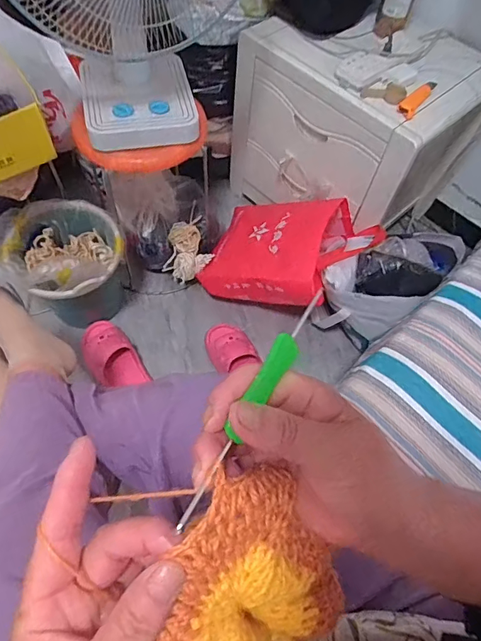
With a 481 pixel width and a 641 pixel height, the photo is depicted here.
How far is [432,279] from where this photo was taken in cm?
95.8

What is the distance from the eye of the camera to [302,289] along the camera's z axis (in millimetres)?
1005

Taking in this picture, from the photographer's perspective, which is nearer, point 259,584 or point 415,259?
point 259,584

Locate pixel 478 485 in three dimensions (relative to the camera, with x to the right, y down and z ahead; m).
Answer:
(0.282, 0.195, 0.522)

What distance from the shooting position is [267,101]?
3.733 ft

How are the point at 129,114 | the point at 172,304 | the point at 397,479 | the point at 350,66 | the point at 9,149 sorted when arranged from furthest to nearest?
the point at 172,304 → the point at 350,66 → the point at 129,114 → the point at 9,149 → the point at 397,479

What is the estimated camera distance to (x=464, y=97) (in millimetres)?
1025

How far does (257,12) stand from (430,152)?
2.075 ft

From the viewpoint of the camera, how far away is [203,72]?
1228 mm

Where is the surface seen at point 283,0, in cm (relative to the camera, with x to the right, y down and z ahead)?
(10.6, -78.9, 108.4)

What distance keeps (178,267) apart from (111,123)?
40.1cm

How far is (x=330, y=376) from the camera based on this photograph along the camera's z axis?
3.659 feet

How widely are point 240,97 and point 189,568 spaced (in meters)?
1.247

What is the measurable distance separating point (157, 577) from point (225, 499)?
42 millimetres

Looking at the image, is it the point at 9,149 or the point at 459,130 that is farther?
the point at 459,130

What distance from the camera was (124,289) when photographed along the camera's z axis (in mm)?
1212

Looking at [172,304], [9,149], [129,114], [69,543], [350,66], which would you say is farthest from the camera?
[172,304]

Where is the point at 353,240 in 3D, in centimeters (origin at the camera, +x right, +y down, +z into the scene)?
(26.8, -19.1, 104.4)

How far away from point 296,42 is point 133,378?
909 mm

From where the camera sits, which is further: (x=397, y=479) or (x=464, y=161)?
(x=464, y=161)

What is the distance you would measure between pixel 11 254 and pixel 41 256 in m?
0.061

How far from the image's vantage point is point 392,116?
36.43 inches

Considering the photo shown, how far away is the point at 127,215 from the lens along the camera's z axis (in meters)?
1.203
